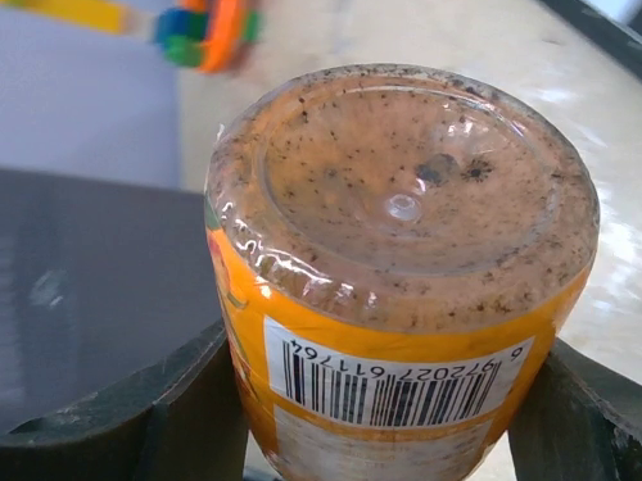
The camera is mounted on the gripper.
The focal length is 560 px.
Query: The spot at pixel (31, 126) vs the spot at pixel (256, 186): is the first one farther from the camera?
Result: yes
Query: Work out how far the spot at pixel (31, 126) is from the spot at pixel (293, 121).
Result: Looks like 749mm.
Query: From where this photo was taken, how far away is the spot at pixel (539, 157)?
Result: I'd estimate 92mm.
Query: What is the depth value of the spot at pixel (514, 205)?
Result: 87mm, roughly.
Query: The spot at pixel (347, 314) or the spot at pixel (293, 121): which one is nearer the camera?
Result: the spot at pixel (347, 314)
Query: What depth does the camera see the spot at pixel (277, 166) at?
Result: Around 92mm.
